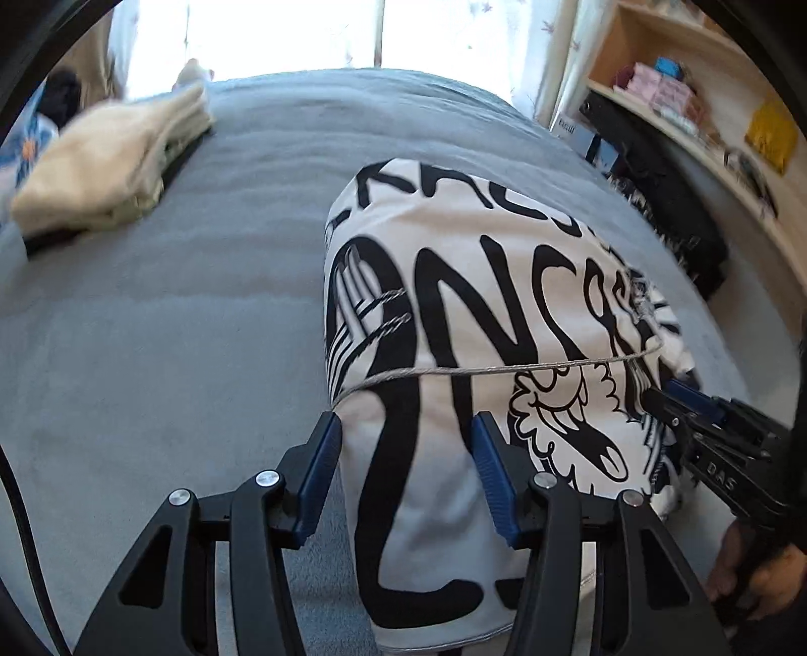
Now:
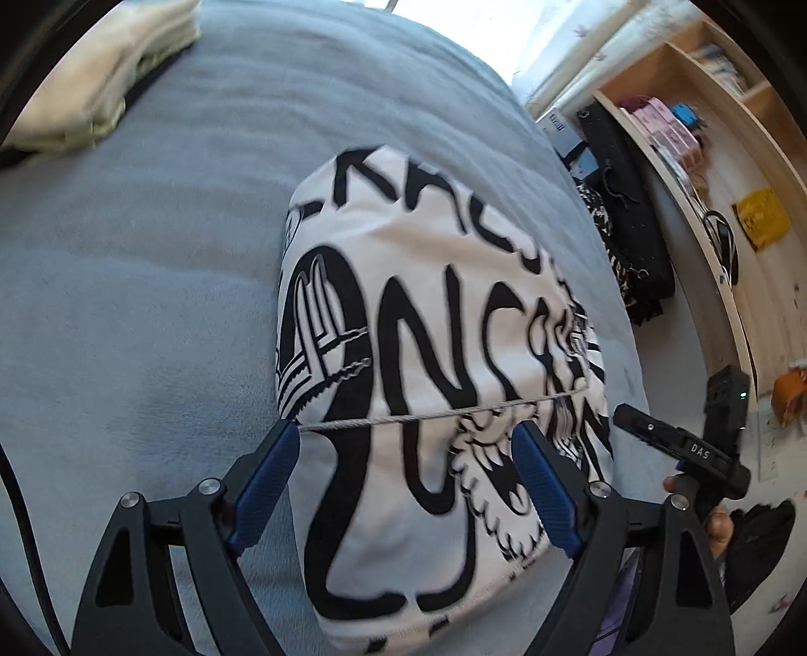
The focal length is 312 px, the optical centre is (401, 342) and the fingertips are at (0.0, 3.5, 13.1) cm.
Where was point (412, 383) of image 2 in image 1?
[460, 337]
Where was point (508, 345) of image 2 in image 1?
[565, 304]
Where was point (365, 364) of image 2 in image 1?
[406, 319]
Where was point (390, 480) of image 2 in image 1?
[445, 437]
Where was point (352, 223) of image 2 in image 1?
[377, 215]
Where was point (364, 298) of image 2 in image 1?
[397, 266]
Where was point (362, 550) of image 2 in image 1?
[418, 523]
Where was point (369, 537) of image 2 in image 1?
[426, 506]
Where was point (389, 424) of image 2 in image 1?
[437, 376]
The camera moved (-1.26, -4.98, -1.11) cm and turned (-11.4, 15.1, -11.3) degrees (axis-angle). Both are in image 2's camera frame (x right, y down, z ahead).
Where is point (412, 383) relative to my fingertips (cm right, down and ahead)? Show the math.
Match in image 1: (460, 337)
Lens distortion: small
With the camera's turn undone = (460, 337) rotated by (11.4, -15.1, 11.3) degrees = (384, 278)
Shift in y = 278 − 383 = -105 px
Pixels from centre = 278 − 342 = -64 px
Depth = (focal length × move down − pixels from centre × move ahead) / shift = (312 × (-4.98) − (-64) × (-1.11)) / (-105) = (-1553.76 − 71.04) / (-105) = -1624.8 / (-105) = 15.5 cm
Right of the camera = (x − centre x) × depth / focal length = (412 − 401) × 15.5 / 312 = 0.5 cm
Down from the camera = (y − centre y) × depth / focal length = (383 − 342) × 15.5 / 312 = 2.0 cm
From the fingertips = (right, down, depth) − fingertips = (0.5, 2.0, 15.5) − (0.0, 3.5, 13.1) = (0.5, -1.5, 2.4) cm
Between the fingers? no
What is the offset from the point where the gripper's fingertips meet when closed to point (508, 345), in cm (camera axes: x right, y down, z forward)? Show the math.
Match in image 1: (565, 304)
Lens distortion: large, but it mostly cancels out here
With the camera's turn undone = (565, 304) rotated by (11.4, -15.1, 11.3) degrees = (484, 269)
Shift in y = 269 − 345 = -76 px
Pixels from centre = 269 − 342 = -73 px
Depth = (focal length × move down − pixels from centre × move ahead) / shift = (312 × (-4.98) − (-73) × (-1.11)) / (-76) = (-1553.76 − 81.03) / (-76) = -1634.79 / (-76) = 21.5 cm
Right of the camera ≈ 7.6 cm
Down from the camera ≈ 0.2 cm
From the fingertips = (right, down, depth) − fingertips = (7.6, 0.2, 21.5) − (0.0, 3.5, 13.1) = (7.6, -3.3, 8.4) cm
Between the fingers? no
